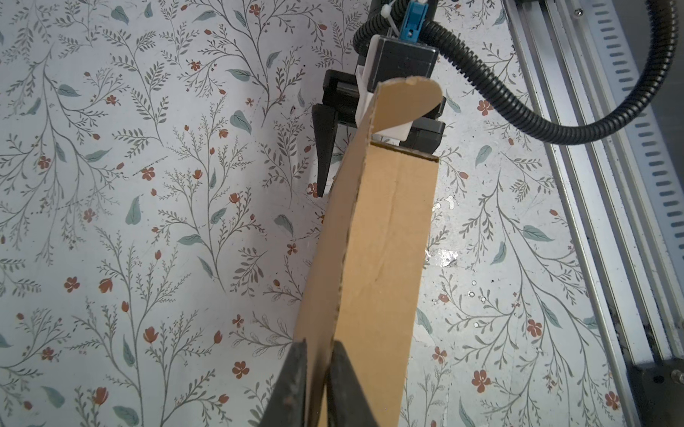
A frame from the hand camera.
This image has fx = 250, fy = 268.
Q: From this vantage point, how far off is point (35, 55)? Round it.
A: about 11 inches
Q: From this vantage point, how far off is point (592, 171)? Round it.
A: about 13 inches
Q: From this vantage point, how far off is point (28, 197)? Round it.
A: about 10 inches
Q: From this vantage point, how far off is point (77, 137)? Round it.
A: about 11 inches
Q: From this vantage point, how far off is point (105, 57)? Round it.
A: about 12 inches
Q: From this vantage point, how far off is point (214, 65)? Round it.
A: about 12 inches
